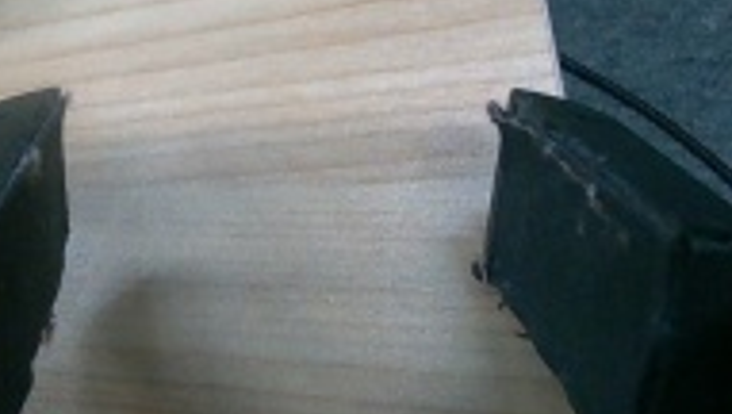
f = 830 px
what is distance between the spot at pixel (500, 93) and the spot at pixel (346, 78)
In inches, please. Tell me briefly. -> About 0.9 inches.
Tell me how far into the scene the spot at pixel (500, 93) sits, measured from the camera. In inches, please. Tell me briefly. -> About 4.9 inches.
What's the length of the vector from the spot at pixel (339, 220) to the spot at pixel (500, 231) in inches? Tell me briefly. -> 0.9 inches or so.
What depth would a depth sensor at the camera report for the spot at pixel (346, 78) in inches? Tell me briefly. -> 5.0 inches, roughly.
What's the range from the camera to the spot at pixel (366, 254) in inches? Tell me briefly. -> Somewhere near 4.5 inches.
